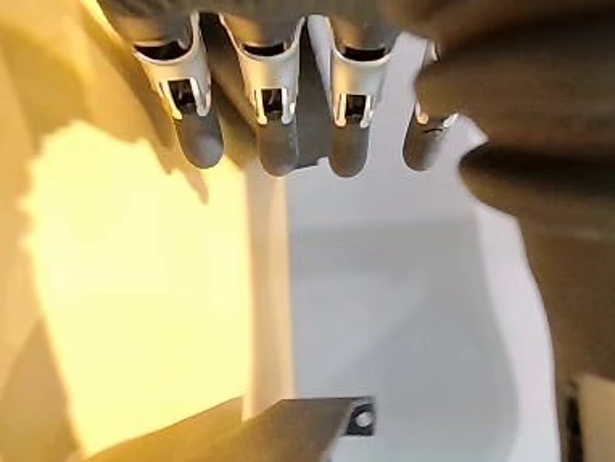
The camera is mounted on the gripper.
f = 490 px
**Question:** Along the viewing direction, how far away is the point at (369, 15) in centimetres?
**Answer:** 8.9 cm

**Question:** How far does the camera sit from the point at (342, 31) in centimetres?
**Answer:** 12.0 cm

**Question:** Is the point at (351, 403) in excess of 40 cm from the lens? Yes or no?
**Answer:** No

**Question:** Is the point at (113, 396) farther from the camera than the point at (140, 150), or is it the other way around?
**Answer:** The point at (140, 150)

